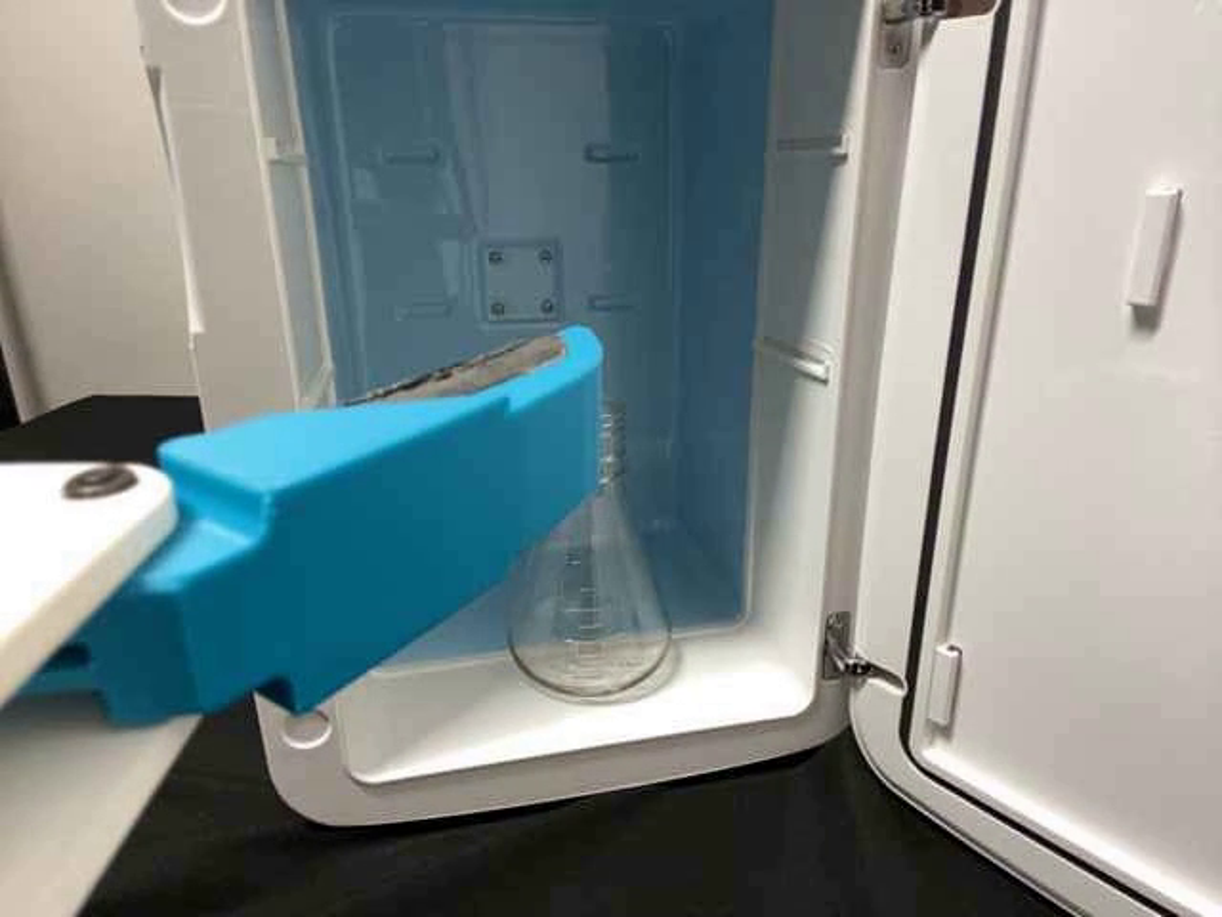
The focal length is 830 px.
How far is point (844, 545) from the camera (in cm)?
36.2
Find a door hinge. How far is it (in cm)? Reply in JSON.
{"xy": [842, 663], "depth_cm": 37.3}
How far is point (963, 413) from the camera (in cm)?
30.5
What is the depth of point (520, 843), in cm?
35.4
